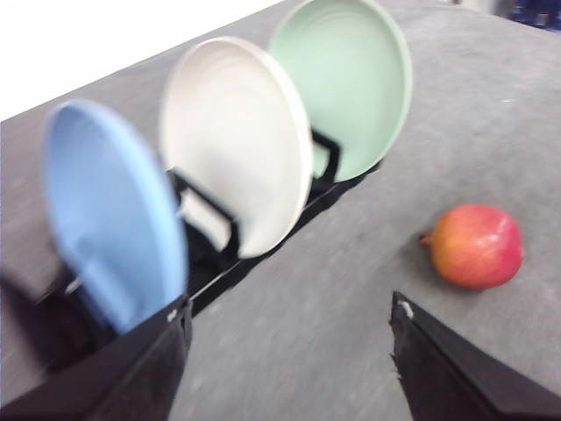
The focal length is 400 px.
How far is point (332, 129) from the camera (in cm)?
47.6
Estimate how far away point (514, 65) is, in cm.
68.2
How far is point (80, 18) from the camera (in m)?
0.611
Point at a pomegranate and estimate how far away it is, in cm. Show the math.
Position in the image: (474, 241)
Endpoints: (436, 270), (515, 223)
Span in the image = √((515 − 436)² + (270 − 223)²) = 92 px
Physical span ≈ 8.2 cm
Distance = focal length × physical span ÷ span in the image = 400 × 8.2 ÷ 92 = 35.7 cm
